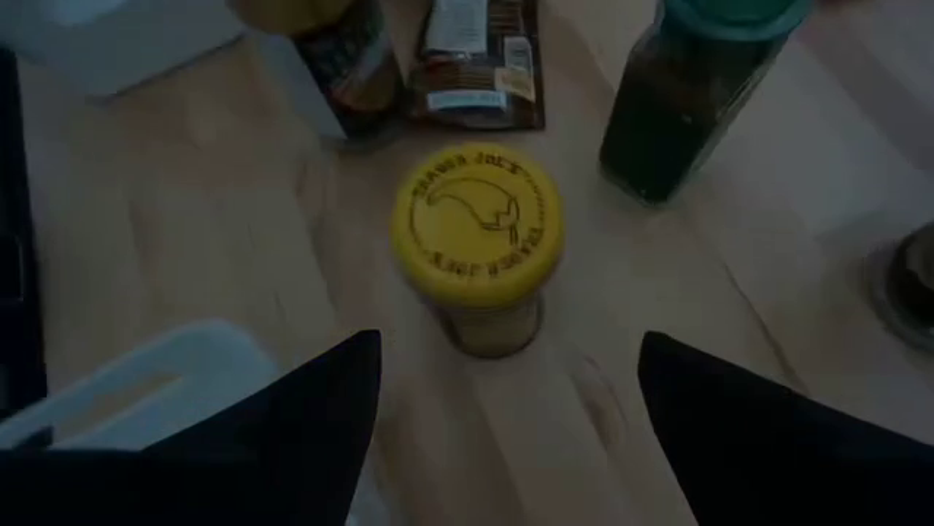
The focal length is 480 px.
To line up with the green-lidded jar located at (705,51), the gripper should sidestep right.
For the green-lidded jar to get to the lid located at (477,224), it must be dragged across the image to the left.
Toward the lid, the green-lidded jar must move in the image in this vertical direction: down.
